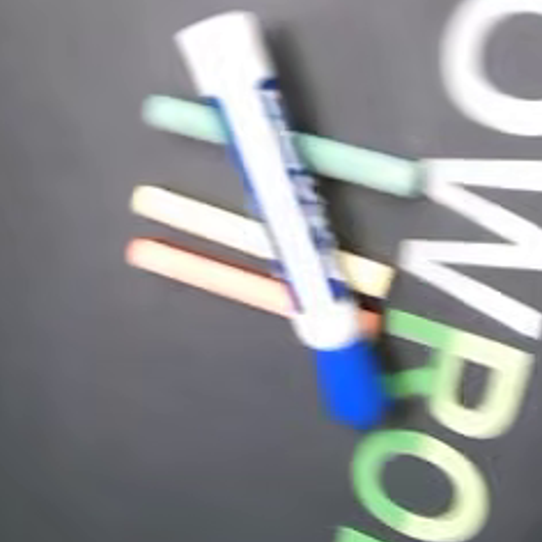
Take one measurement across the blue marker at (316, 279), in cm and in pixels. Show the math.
Physical span: about 11.9 cm
Opposite edges: (212, 18), (374, 423)
Span in pixels = sqrt((374 - 212)^2 + (423 - 18)^2) = 436 px
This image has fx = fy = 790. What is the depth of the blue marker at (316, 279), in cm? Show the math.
Depth = focal length * physical span / span in pixels = 790 * 11.9 / 436 = 21.6 cm
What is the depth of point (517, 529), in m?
0.24
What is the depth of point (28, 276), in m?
0.29
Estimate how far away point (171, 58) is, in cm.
23.8
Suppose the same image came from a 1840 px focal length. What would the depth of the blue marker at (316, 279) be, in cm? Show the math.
Depth = focal length * physical span / span in pixels = 1840 * 11.9 / 436 = 50.2 cm
